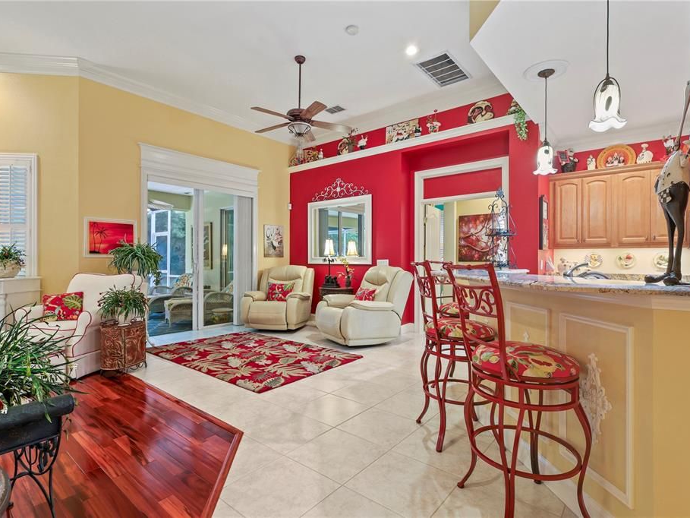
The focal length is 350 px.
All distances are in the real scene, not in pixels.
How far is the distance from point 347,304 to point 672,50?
4288mm

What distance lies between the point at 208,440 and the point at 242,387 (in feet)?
3.11

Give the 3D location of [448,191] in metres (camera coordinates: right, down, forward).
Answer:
(1.57, -1.02, 5.34)

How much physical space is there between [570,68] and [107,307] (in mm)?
5092

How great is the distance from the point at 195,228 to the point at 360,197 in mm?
2734

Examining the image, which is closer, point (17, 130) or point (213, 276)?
point (17, 130)

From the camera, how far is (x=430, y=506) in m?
1.74

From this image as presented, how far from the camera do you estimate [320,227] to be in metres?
6.61

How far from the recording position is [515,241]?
4.43m

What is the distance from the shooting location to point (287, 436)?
2.46 m

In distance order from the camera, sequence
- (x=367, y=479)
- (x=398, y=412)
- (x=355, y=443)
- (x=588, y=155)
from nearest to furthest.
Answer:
(x=367, y=479) < (x=355, y=443) < (x=398, y=412) < (x=588, y=155)

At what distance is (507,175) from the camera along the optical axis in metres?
4.67

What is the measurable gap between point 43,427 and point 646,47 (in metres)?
4.55

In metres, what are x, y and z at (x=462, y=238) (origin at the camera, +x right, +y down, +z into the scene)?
(2.41, -0.41, 7.25)

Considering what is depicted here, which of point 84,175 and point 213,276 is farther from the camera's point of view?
point 213,276

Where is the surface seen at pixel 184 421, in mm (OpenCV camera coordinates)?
(-1213, 1229, 2702)

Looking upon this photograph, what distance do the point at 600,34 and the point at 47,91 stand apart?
564 centimetres

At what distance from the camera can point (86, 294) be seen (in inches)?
157

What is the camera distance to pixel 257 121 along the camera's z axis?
615 centimetres

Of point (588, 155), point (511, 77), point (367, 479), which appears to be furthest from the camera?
point (588, 155)

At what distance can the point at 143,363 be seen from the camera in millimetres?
4078

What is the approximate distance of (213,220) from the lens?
602cm

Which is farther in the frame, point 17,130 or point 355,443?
point 17,130
